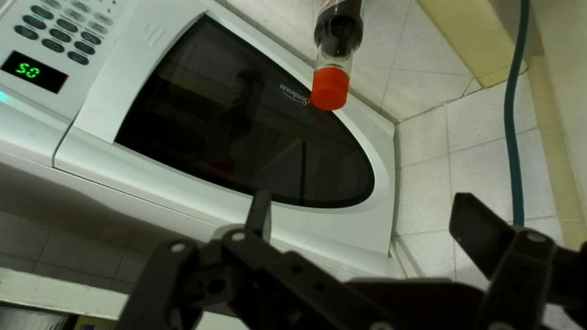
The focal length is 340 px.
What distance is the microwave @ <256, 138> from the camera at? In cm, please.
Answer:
around 37.6 cm
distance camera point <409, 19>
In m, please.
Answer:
around 0.411 m
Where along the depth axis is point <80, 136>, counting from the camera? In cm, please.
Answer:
around 26.4 cm
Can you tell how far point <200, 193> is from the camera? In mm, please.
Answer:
around 303 mm
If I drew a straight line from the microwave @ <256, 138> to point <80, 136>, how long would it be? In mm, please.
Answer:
around 167 mm
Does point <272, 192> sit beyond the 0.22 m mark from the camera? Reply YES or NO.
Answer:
YES
